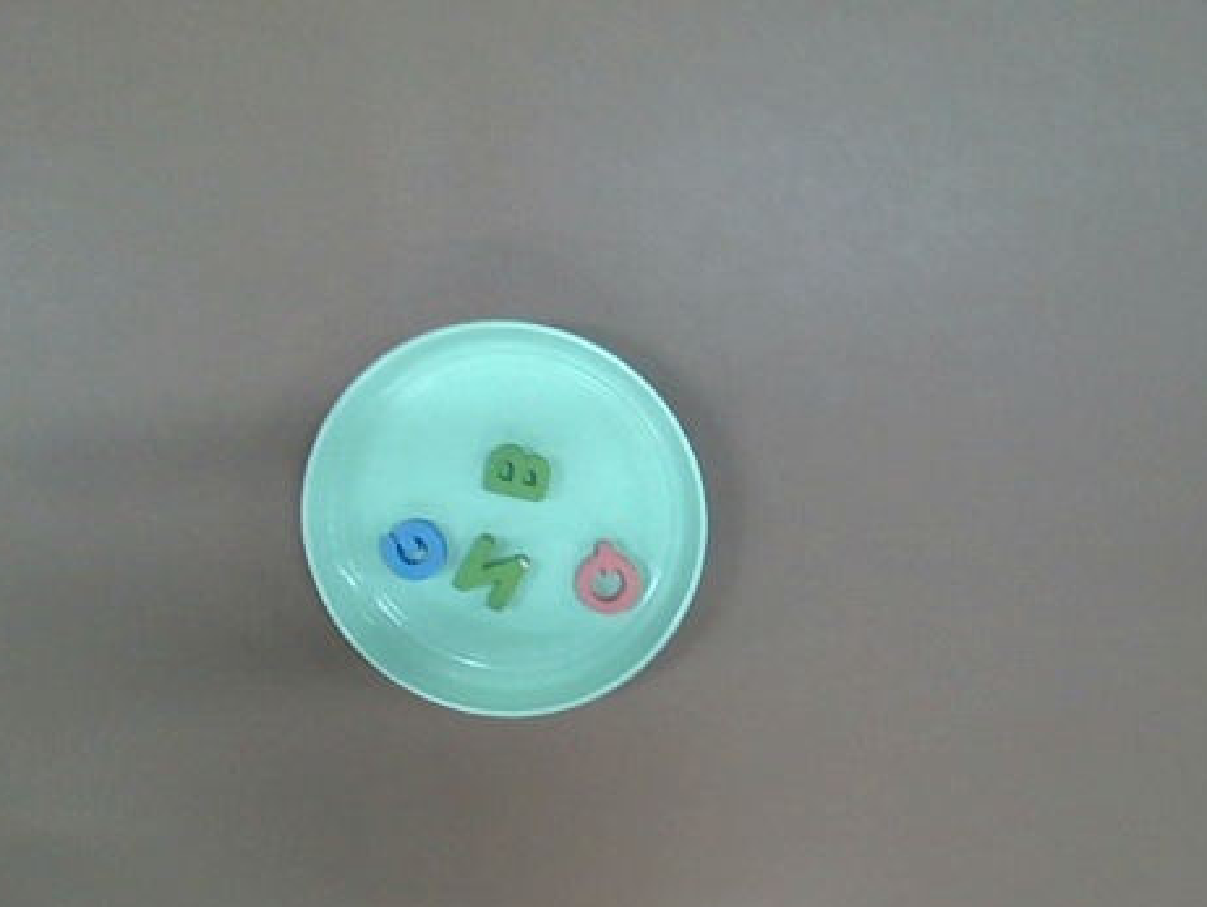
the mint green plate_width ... 7.8in.
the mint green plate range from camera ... 20.0in.
